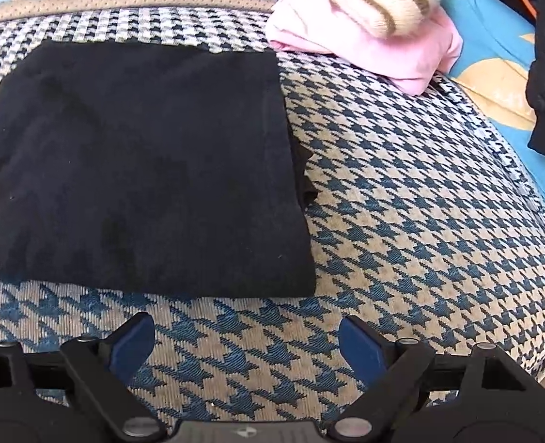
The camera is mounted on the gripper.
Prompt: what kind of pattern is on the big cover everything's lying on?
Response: Dark houndstooth-like check on beige

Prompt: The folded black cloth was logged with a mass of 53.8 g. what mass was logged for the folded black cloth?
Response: 53.8 g

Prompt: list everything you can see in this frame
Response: A folded black cloth, a pink cloth with a fuzzy beige item on it, a blue printed fabric, a patterned cover underneath, and black gripper fingers.

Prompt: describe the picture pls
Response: A wrist camera looks down past two gripper fingers at folded dark fabric on a patterned cover, with more soft items near the top right.

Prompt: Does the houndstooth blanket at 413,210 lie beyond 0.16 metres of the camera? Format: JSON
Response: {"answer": true}

